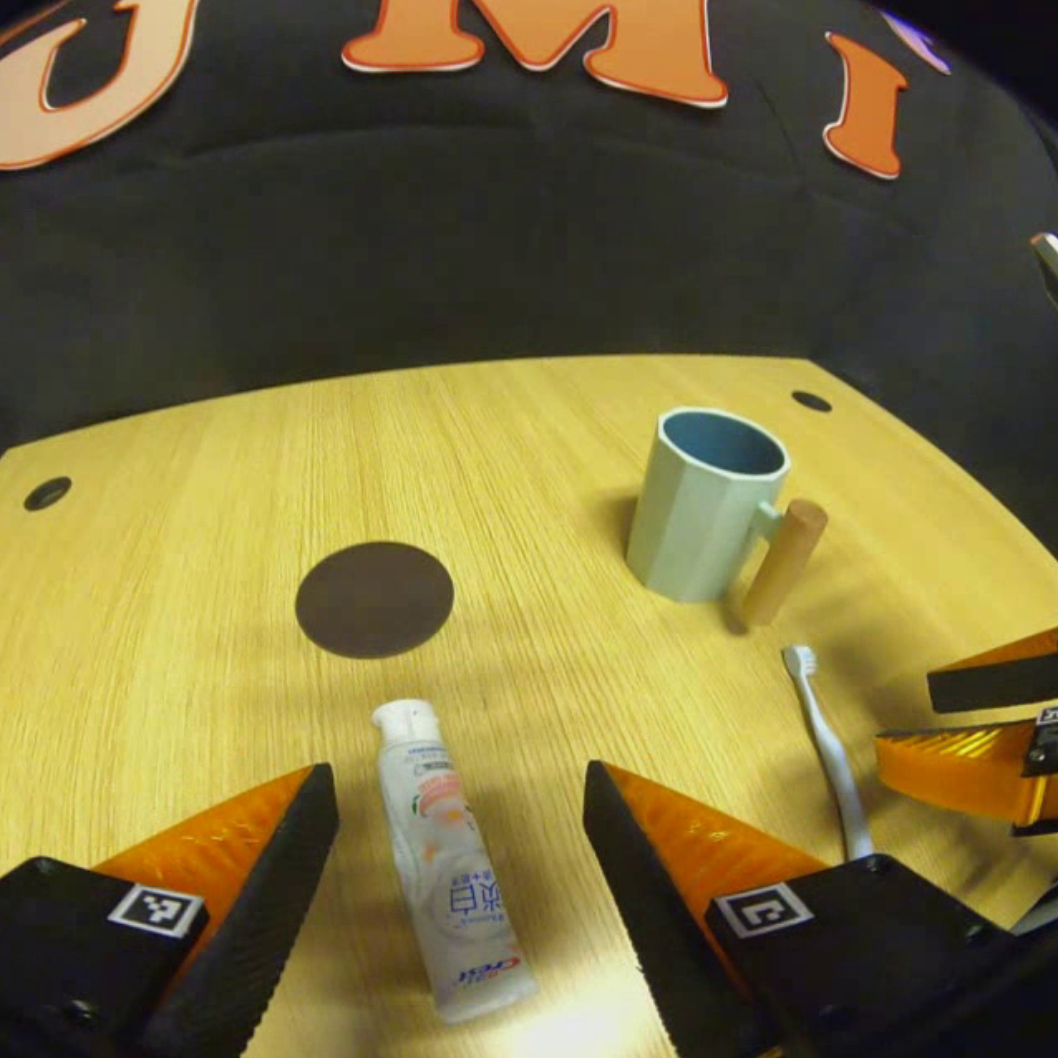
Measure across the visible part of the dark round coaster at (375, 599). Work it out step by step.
Physical size ~ 8.8 cm
Edges: (296, 600), (453, 600)
Apparent size = 453 - 296 = 157 px
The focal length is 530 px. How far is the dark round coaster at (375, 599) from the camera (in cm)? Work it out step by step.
Distance = focal length * physical size / apparent size = 530 * 8.8 / 157 = 29.7 cm
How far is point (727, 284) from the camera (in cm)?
52.4
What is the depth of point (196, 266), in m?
0.410
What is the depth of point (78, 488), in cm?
38.3
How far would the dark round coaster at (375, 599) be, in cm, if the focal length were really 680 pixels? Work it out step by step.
Distance = focal length * physical size / apparent size = 680 * 8.8 / 157 = 38.1 cm
